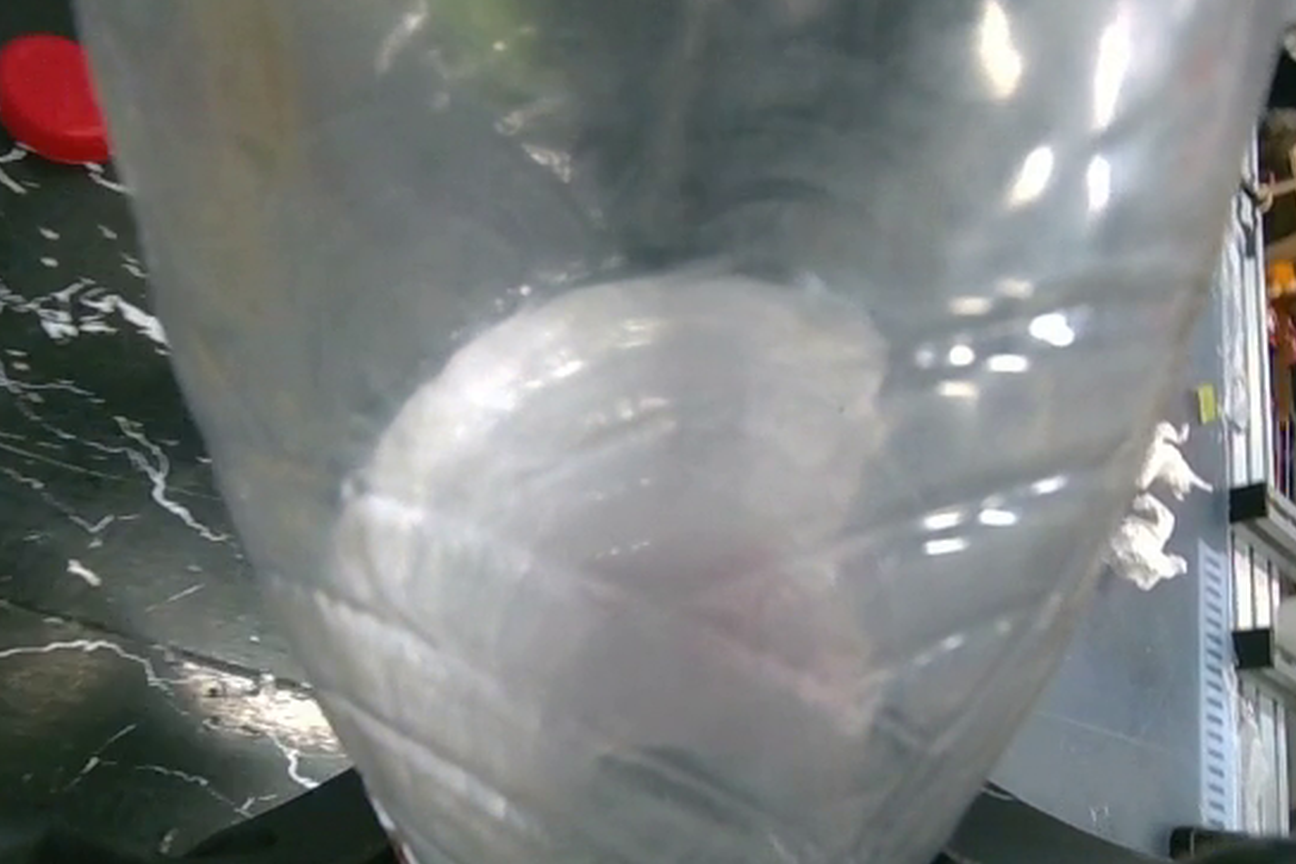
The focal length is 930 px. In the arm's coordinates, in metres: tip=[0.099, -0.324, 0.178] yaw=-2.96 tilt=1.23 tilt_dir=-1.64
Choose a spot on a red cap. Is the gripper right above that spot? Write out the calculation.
Red cap: at (51, 94)
Spot straight below the gripper: (351, 739)
Offset right in the image ≈ -0.106 m
Offset up in the image ≈ 0.167 m
Image right, in the arm's axes = (cos(yaw), sin(yaw)) = (cos(-2.96), sin(-2.96)) = (-0.984, -0.181)
Image up, in the arm's axes = (-sin(yaw), cos(yaw)) = (0.181, -0.984)
Move = offset right * image right + offset up * image up = -0.106 * (-0.984, -0.181) + 0.167 * (0.181, -0.984) = (0.135, -0.145) m
New position = tip + move = (0.099, -0.324) + (0.135, -0.145) = (0.234, -0.469) m
Length of the move = sqrt(0.135^2 + (-0.145)^2) = 0.198 m
Lined up (within 0.02 m)? 0.198 >= 0.02, so no
